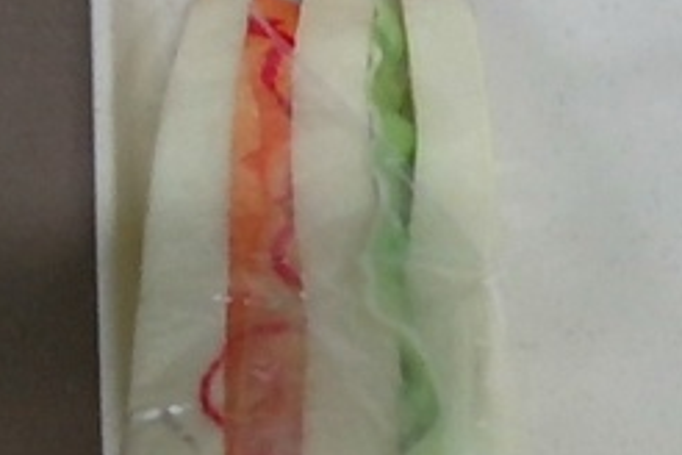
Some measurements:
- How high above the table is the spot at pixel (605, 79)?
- 0.0 centimetres
